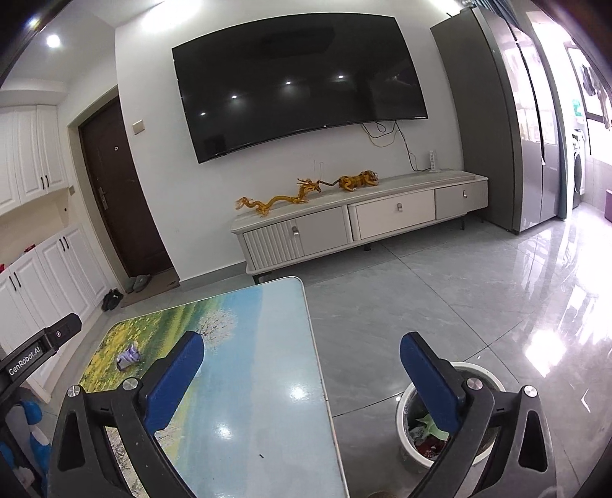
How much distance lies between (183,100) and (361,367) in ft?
5.443

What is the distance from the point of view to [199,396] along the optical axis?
28.4 cm

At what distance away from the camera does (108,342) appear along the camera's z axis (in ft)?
1.478

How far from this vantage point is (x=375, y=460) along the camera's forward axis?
0.467 m

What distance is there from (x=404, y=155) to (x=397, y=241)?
636 millimetres

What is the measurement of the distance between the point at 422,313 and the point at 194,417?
95.3 cm

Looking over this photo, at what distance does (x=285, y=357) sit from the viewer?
1.066 ft

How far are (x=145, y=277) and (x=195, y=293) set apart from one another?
2.939 feet

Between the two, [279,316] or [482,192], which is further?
[482,192]

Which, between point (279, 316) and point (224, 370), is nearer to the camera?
point (224, 370)

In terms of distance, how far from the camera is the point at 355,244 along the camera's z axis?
1.371 meters

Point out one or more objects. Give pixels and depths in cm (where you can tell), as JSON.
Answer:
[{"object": "grey fridge", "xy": [508, 126]}, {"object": "white trash bin", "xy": [404, 402], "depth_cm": 38.1}]

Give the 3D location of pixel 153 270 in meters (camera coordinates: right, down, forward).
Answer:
(-1.604, 0.041, 2.185)

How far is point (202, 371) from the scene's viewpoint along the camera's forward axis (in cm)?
32.8

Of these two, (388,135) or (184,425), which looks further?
(388,135)

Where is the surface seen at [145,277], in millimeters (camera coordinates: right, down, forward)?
(-1578, 111, 1997)

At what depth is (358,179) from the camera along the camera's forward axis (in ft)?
4.422

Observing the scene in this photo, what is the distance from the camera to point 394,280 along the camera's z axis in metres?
1.177
